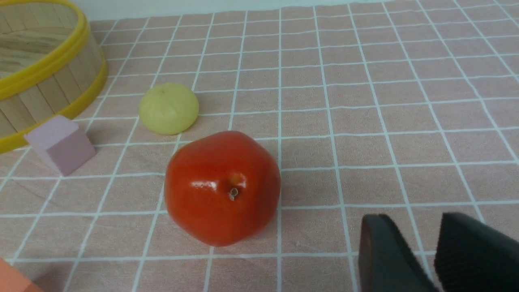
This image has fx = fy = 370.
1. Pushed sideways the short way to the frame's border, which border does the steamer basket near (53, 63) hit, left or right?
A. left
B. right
A
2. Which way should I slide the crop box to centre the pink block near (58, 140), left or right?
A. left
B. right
A
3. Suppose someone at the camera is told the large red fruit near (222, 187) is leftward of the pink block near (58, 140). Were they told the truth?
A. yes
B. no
B
